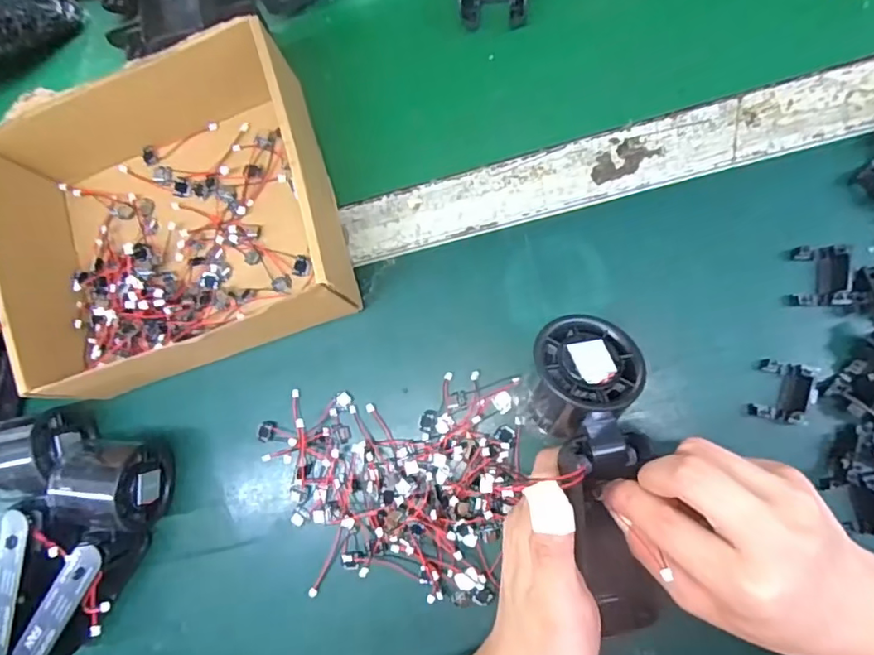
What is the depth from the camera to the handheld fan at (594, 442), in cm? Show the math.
Edge pixels: (582, 314), (606, 634)
Actual size across the line of sight: about 16.5 cm
Size in the image = sqrt((606 - 582)^2 + (634 - 314)^2) = 321 px
Focal length: about 570 px
Distance = focal length * actual size / size in the image = 570 * 16.5 / 321 = 29.3 cm
